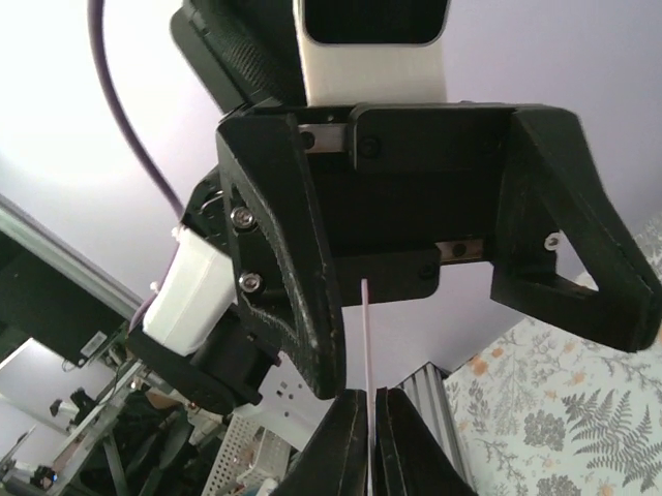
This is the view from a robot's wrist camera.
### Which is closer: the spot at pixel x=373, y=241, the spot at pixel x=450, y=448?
The nearer one is the spot at pixel x=373, y=241.

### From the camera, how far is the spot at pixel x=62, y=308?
Depth: 91.2 cm.

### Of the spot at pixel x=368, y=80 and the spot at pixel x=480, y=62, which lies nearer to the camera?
The spot at pixel x=368, y=80 is closest.

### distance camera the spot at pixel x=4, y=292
The camera is 87.4 cm from the spot at pixel x=4, y=292.

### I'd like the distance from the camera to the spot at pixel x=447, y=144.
Maybe 13.9 cm.

